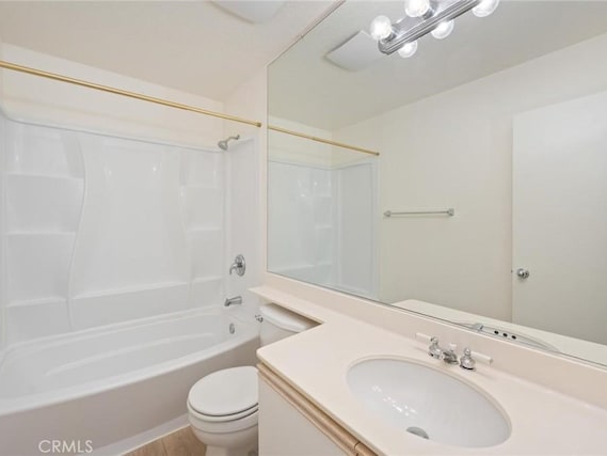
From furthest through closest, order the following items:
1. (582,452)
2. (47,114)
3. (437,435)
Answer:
(47,114), (437,435), (582,452)

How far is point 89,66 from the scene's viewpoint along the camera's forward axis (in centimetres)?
174

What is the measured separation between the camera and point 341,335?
3.20 ft

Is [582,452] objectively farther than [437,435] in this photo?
No

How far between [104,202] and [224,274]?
1114 millimetres

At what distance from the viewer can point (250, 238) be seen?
6.58 ft

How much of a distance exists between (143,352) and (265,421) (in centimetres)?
153

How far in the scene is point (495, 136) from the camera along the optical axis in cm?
89

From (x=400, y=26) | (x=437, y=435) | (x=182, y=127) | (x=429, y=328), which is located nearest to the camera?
(x=437, y=435)

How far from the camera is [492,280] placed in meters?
0.90

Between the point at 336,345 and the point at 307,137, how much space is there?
122 centimetres

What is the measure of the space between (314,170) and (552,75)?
1.07 meters

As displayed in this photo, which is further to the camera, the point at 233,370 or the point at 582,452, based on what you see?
the point at 233,370

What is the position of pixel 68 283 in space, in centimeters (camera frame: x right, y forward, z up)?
(-163, 164, -39)

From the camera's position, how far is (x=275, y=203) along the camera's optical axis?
1.80 m

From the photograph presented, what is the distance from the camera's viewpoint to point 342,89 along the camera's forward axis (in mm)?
1422

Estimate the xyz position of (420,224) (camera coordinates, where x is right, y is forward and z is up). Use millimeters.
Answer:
(487, 1094, 12)

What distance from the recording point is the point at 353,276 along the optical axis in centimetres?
133

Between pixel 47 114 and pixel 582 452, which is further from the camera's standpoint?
pixel 47 114

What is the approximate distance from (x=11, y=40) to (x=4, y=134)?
1.88 ft

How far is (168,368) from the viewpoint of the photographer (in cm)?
131

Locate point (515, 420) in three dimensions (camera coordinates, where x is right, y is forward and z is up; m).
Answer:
(0.47, 0.59, -0.43)

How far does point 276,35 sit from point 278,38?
0.10 feet
